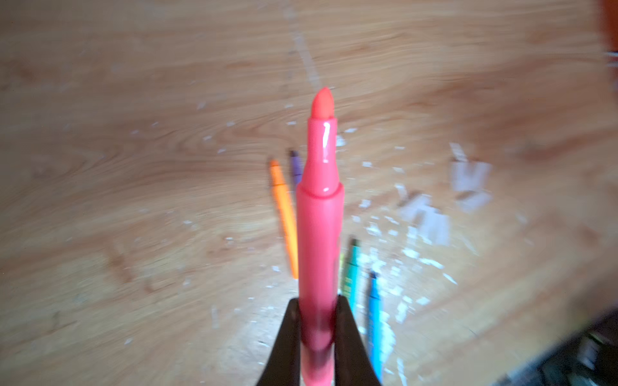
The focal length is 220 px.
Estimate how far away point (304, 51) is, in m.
0.25
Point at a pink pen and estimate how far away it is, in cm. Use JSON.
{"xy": [323, 302], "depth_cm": 7.2}
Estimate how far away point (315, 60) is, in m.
0.25
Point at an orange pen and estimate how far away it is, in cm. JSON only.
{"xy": [280, 188], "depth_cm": 22.6}
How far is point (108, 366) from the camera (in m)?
0.19
